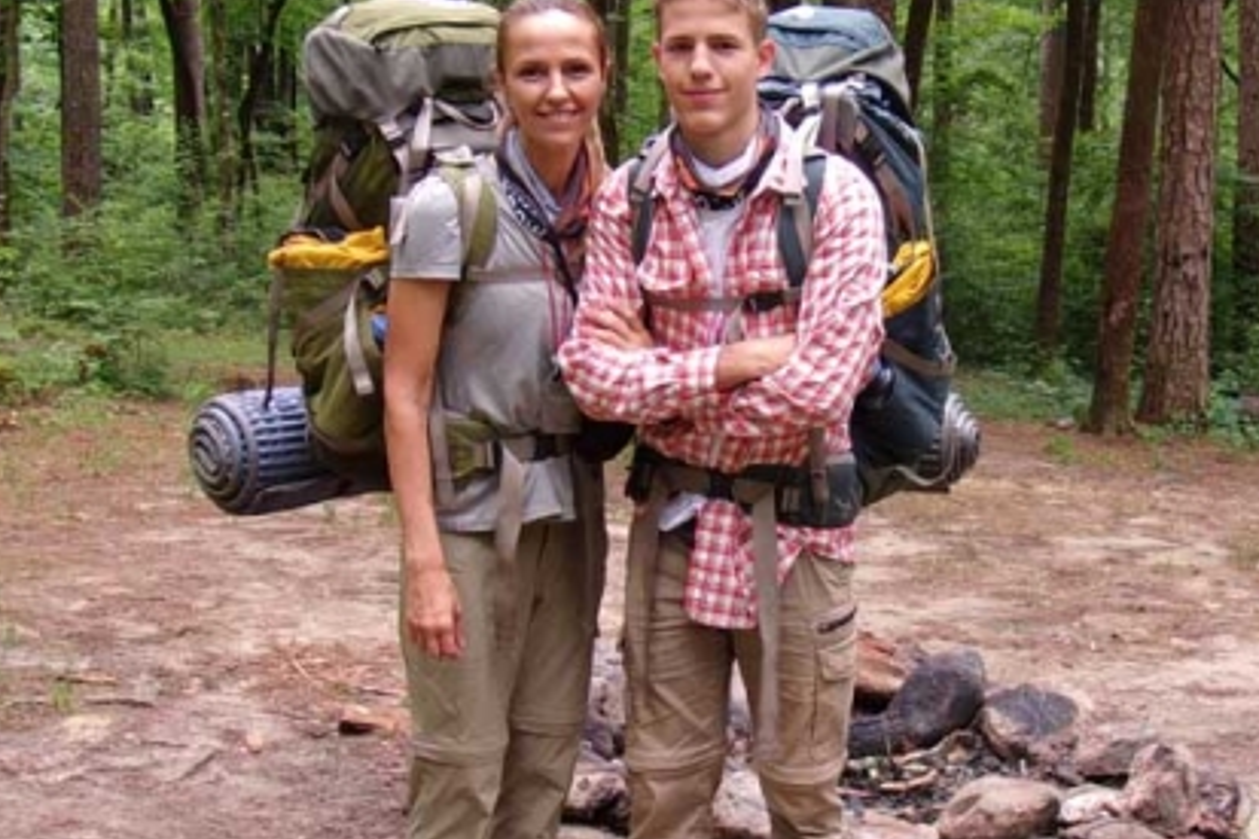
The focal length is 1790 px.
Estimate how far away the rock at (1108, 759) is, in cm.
521.1
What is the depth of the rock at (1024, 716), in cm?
544.9
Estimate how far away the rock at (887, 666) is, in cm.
571.5
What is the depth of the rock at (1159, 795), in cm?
488.3
